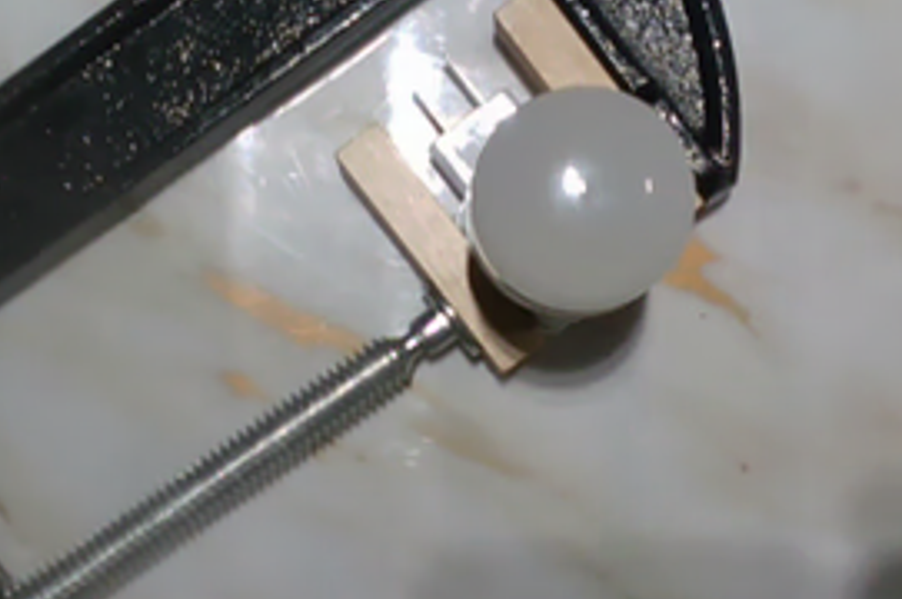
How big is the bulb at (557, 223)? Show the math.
Real size ≈ 4.9 cm
Edge pixels: (497, 284), (662, 119)
Size in the image = sqrt((662 - 497)^2 + (284 - 119)^2) = 233 px
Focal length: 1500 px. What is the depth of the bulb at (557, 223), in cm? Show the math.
Distance = focal length * real size / size in the image = 1500 * 4.9 / 233 = 31.5 cm
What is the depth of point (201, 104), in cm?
41.3
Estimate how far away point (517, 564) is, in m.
0.426
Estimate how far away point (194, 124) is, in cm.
41.0
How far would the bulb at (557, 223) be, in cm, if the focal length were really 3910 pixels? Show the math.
Distance = focal length * real size / size in the image = 3910 * 4.9 / 233 = 82.2 cm
